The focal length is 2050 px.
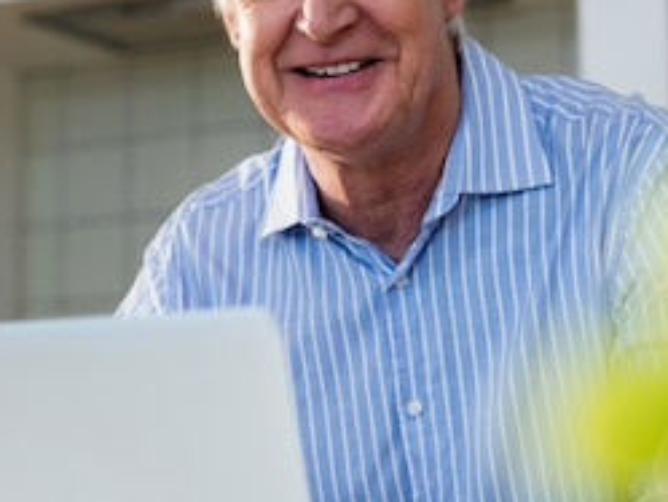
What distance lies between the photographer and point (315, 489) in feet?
5.19

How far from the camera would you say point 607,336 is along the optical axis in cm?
154

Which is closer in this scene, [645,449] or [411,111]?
[645,449]

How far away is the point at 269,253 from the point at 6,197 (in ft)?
5.24

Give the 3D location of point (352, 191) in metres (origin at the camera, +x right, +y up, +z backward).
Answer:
(0.02, 0.05, -1.64)

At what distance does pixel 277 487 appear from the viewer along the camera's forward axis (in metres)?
0.88

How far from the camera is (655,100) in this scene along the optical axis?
7.33ft

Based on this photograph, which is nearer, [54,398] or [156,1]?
[54,398]

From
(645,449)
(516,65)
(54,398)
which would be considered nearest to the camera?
(645,449)

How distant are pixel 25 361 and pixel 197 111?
84.4 inches

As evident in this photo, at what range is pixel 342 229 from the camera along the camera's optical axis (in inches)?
65.2

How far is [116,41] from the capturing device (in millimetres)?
3036

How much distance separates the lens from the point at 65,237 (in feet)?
10.4

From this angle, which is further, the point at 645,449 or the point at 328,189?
the point at 328,189

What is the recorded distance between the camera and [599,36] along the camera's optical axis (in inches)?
89.5

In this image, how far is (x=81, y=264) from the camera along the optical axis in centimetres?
314

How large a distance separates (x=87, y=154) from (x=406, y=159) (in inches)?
62.1

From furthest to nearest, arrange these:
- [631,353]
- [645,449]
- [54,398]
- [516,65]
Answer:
[516,65], [631,353], [54,398], [645,449]

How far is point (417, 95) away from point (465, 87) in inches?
3.1

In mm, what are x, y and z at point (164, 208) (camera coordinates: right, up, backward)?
(-250, 63, -3068)

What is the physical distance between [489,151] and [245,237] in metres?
0.22

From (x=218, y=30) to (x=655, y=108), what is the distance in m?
1.43

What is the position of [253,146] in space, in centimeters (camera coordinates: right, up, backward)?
(-12, 15, -298)
